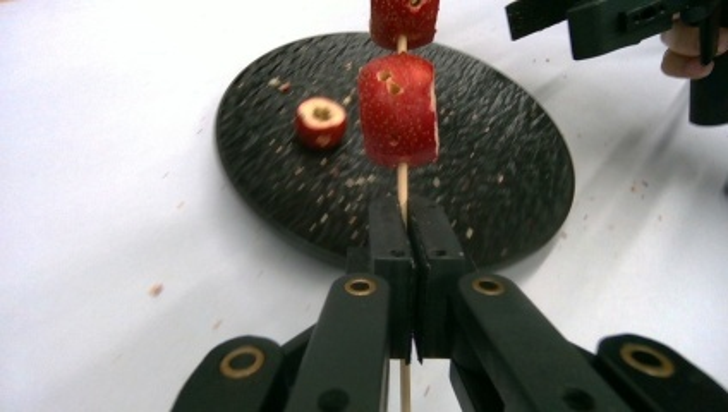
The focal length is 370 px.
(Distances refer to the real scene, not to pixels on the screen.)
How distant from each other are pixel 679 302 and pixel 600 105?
0.581ft

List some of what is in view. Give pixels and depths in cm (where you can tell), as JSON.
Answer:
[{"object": "plate", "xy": [481, 172], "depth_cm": 22.2}, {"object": "thin wooden skewer", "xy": [402, 186]}]

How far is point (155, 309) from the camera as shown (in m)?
0.157

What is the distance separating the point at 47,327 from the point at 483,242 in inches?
7.46

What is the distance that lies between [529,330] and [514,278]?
5.60 inches

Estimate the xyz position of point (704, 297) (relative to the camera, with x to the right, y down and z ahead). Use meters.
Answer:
(0.182, 0.049, 0.198)

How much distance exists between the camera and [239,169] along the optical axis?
0.184 metres

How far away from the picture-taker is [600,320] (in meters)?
0.182

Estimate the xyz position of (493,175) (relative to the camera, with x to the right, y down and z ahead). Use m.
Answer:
(0.076, -0.018, 0.220)

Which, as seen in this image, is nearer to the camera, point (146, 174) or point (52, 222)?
point (52, 222)

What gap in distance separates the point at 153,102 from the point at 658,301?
0.315m

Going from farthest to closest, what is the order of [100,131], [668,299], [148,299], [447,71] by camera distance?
[447,71] > [100,131] > [668,299] > [148,299]

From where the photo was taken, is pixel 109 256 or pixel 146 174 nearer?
pixel 109 256

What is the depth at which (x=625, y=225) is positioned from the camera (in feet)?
0.737

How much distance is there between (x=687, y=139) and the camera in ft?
0.953

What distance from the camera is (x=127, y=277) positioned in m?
0.165

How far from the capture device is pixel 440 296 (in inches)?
2.99

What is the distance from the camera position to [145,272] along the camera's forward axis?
0.548 ft
